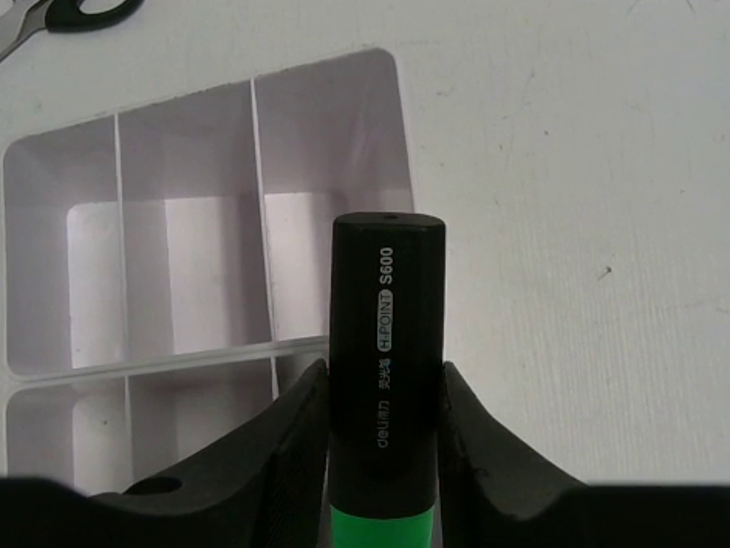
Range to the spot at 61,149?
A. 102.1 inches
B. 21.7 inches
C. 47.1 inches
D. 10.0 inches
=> D. 10.0 inches
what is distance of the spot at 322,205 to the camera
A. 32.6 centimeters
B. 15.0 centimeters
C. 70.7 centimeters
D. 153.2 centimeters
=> A. 32.6 centimeters
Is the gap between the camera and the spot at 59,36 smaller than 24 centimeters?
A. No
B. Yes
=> A. No
